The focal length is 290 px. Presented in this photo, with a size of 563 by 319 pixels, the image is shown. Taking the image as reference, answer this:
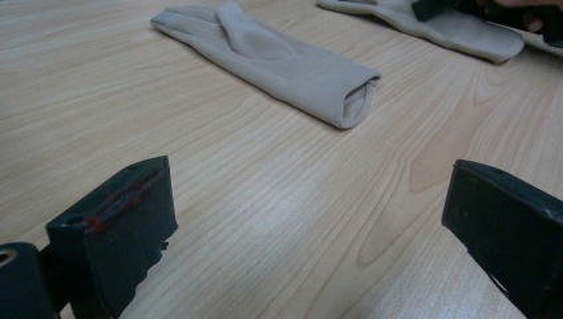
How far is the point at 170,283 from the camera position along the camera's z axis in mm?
118

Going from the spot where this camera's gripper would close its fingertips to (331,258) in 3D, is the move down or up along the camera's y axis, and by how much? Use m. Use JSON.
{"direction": "down", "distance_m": 0.037}

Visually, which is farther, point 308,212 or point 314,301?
point 308,212

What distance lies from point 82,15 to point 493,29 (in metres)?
0.471

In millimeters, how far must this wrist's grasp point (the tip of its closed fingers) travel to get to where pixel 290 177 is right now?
52

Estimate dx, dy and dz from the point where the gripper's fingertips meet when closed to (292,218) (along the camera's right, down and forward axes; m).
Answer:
(-0.004, 0.022, 0.031)

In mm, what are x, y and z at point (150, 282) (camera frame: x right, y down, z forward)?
(-54, 50, 118)

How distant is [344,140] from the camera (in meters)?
0.192

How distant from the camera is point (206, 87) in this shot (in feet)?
0.749

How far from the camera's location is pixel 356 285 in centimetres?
12.3

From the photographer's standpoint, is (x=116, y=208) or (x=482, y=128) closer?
(x=116, y=208)

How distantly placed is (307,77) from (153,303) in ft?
0.652

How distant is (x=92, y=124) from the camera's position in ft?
0.614

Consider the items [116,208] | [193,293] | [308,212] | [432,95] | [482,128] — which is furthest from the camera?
[432,95]

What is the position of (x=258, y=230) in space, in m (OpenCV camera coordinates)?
(-0.011, 0.034, 0.139)

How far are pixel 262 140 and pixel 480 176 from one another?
13.0cm

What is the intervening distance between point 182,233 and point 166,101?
114mm

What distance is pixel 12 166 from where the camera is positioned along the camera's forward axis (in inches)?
6.19

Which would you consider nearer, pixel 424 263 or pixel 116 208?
pixel 116 208

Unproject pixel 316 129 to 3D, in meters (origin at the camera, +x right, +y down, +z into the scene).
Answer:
(0.024, -0.021, 0.198)

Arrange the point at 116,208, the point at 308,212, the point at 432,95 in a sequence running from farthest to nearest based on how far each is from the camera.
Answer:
1. the point at 432,95
2. the point at 308,212
3. the point at 116,208

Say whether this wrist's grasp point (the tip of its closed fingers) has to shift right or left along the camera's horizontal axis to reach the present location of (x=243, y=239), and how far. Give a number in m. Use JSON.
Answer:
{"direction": "left", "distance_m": 0.027}

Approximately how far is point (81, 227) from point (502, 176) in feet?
0.318

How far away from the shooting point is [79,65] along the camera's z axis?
0.239m

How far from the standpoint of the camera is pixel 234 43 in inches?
10.52

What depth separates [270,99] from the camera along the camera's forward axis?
0.728ft

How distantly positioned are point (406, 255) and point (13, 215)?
0.611 feet
